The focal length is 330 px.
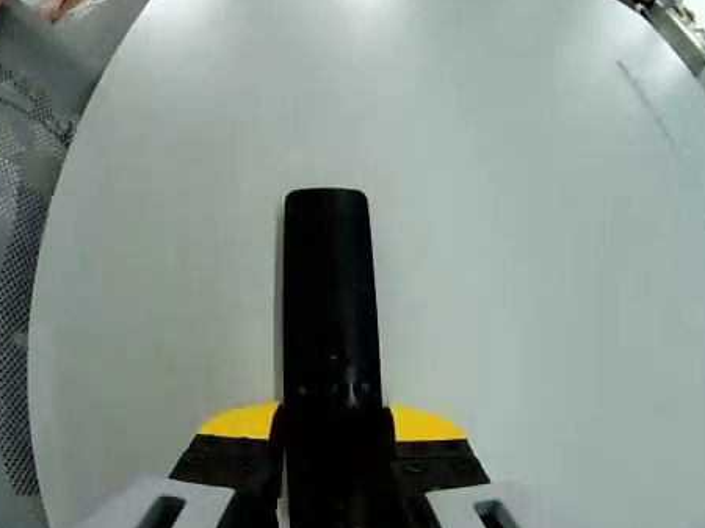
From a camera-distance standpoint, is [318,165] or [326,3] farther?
[326,3]

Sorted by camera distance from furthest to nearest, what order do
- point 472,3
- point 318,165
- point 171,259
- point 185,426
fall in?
point 472,3 → point 318,165 → point 171,259 → point 185,426

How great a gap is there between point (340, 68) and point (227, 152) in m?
0.097

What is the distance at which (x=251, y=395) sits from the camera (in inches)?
4.99

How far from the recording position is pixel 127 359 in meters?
0.124

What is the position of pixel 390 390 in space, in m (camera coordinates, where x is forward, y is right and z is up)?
(0.133, 0.017, -0.054)

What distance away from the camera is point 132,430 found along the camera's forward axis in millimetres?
114

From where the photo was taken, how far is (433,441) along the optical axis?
0.083 meters

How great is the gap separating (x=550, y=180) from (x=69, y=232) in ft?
0.964

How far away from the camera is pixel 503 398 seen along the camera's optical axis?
0.134 meters

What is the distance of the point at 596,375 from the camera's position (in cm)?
14.0

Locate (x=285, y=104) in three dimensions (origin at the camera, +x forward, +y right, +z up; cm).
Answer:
(17.7, -3.9, 9.5)

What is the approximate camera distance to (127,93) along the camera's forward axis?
17.4 cm

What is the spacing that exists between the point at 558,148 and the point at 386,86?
5.00 inches

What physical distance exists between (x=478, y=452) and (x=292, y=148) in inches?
7.02

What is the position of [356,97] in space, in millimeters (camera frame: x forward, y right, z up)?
(183, 4, 101)

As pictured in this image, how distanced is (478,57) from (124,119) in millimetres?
268

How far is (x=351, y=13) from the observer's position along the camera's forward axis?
21.9 centimetres

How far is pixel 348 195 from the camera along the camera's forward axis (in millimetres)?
134

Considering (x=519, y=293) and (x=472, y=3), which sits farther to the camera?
(x=472, y=3)

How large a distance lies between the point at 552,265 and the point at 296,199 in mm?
138

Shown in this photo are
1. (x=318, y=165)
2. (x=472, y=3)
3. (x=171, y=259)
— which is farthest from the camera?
(x=472, y=3)

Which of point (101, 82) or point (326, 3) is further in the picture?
point (326, 3)
